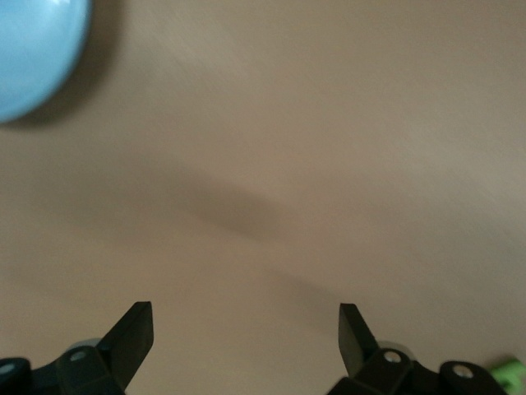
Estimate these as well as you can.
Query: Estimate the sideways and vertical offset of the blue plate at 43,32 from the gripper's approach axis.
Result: Move the gripper 150 mm to the left and 177 mm up.
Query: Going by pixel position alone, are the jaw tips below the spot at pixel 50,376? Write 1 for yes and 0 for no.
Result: 0.
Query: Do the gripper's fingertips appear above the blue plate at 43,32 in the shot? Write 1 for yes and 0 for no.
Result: 0.
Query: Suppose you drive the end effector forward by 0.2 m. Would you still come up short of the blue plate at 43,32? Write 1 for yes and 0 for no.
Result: 0
